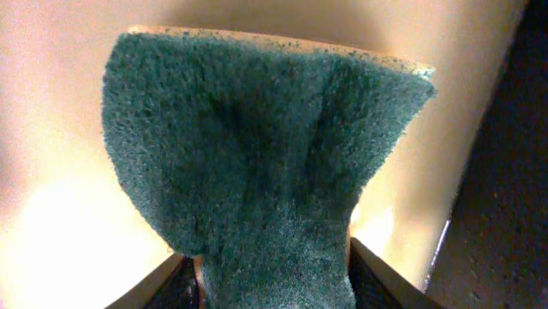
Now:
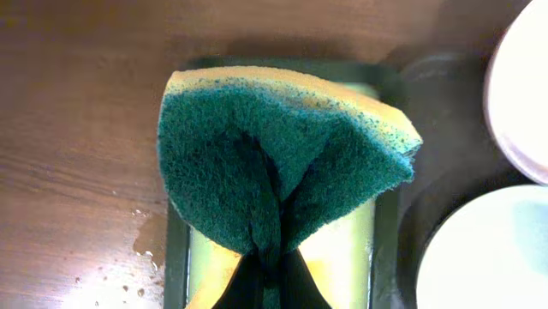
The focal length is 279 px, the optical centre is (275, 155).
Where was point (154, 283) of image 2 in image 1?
out of view
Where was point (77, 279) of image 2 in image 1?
out of view
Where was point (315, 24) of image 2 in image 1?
out of view
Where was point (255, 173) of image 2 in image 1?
moved
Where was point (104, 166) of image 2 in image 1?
out of view
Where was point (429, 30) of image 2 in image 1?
out of view
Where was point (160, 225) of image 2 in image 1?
out of view
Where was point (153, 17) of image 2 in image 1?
out of view
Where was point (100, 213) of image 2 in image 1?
out of view
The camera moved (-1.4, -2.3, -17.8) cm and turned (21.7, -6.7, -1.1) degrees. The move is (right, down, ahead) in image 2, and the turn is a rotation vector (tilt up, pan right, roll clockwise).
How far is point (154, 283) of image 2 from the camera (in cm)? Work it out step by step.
Match in image 1: out of view, so can't triangulate
Estimated depth ≈ 27.2 cm
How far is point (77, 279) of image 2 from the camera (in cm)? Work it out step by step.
Match in image 1: out of view, so can't triangulate
Estimated depth ≈ 27.6 cm
